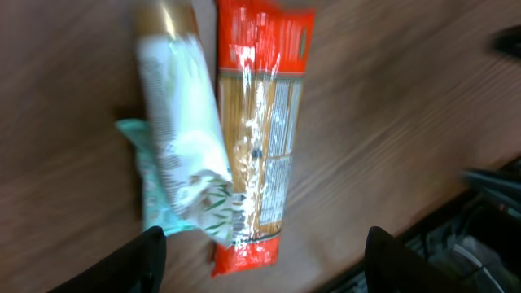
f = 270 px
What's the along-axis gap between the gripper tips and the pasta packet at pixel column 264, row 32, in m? 0.174
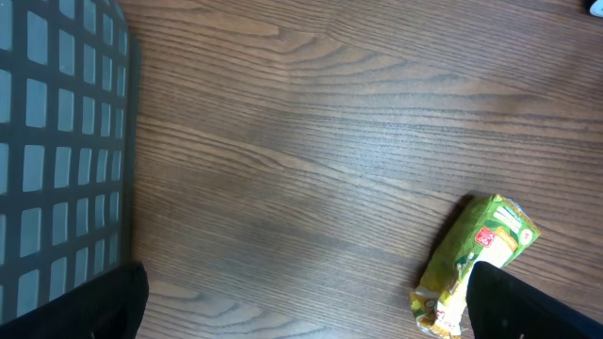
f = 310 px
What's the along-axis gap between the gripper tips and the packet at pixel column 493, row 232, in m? 0.144
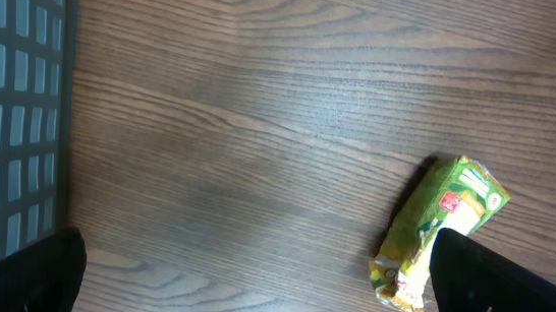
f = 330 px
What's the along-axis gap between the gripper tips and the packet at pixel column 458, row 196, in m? 0.144
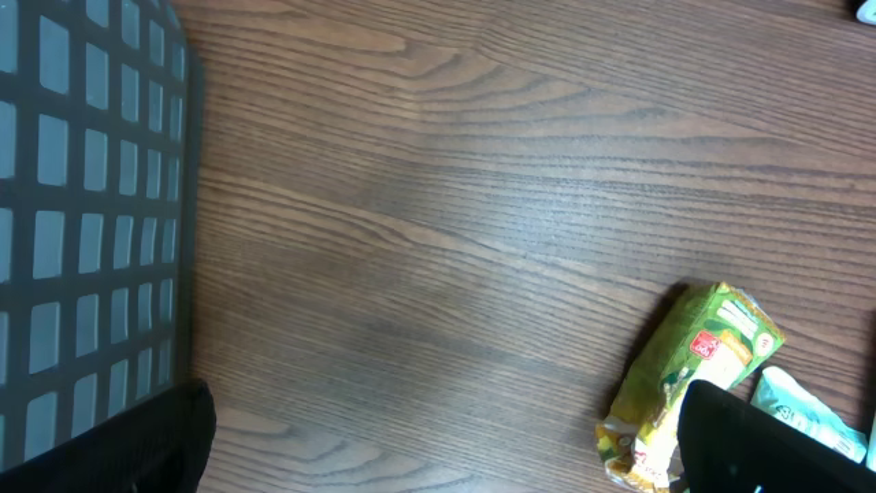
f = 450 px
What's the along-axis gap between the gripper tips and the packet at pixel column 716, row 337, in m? 0.143
